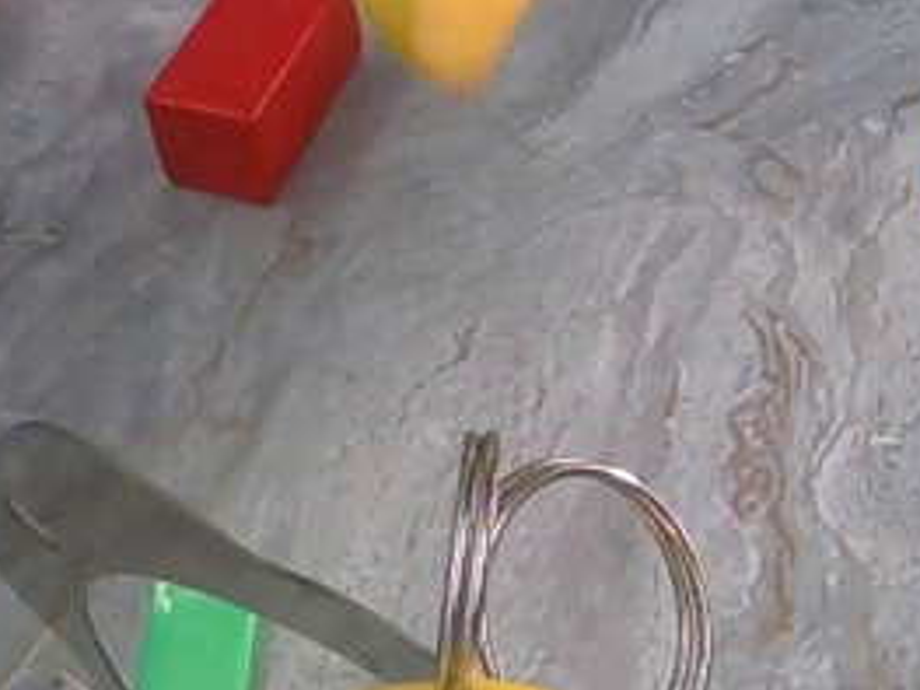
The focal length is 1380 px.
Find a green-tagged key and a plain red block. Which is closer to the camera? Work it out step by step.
Green-tagged key: at (197, 653), depth: about 26.2 cm
Plain red block: at (257, 71), depth: about 32.7 cm
Compare the depths: 26.2 < 32.7
Closer to the camera: green-tagged key
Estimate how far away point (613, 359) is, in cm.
29.9
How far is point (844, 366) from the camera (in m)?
0.29
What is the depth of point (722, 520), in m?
0.27
